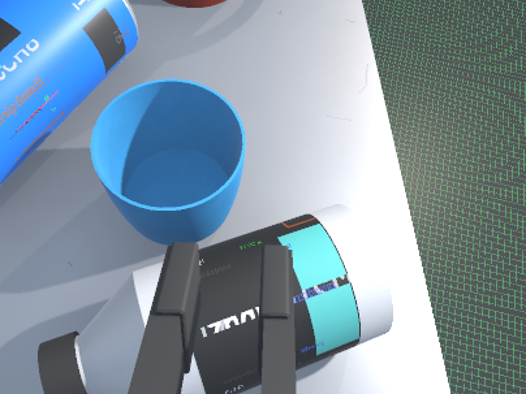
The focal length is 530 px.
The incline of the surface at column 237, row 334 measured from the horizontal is 26 degrees.
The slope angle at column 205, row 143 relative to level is 82 degrees.
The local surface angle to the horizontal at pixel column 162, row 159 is 1 degree.
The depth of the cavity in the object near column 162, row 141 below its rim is 0.054 metres.
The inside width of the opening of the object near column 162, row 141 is 0.063 metres.
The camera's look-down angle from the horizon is 65 degrees.
